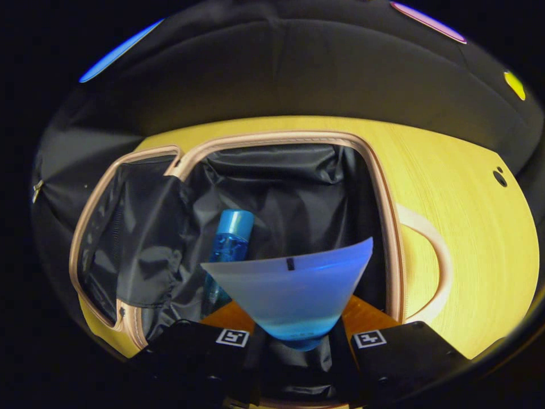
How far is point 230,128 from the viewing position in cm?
33.7

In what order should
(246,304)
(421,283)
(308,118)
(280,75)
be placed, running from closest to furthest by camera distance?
1. (246,304)
2. (421,283)
3. (280,75)
4. (308,118)

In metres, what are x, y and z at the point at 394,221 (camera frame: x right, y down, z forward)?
(0.091, 0.014, 0.114)

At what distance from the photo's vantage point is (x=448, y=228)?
0.529 ft

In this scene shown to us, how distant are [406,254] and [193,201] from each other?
0.273 m

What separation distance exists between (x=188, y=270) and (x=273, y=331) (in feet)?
0.487

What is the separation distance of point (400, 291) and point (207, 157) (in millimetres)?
266

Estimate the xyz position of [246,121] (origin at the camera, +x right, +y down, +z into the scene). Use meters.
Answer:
(-0.060, -0.196, 0.342)

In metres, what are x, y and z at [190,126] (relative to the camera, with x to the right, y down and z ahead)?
(-0.203, -0.209, 0.370)

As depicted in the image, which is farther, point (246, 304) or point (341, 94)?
point (341, 94)

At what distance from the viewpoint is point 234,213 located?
0.630ft

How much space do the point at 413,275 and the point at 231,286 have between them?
7.74 inches

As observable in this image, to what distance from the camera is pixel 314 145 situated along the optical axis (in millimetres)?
193

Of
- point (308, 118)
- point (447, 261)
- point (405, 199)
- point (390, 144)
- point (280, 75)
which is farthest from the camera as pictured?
point (308, 118)

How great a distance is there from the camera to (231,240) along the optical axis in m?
0.180

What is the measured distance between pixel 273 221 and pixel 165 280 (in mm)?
151

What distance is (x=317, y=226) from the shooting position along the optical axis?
195 mm

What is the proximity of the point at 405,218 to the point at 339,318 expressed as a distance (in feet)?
0.420

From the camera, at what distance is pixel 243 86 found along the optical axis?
25.5 cm

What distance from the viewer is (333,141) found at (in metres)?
0.185

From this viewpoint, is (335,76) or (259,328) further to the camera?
(335,76)

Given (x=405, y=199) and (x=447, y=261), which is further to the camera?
(x=405, y=199)

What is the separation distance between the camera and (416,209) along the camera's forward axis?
0.619 feet
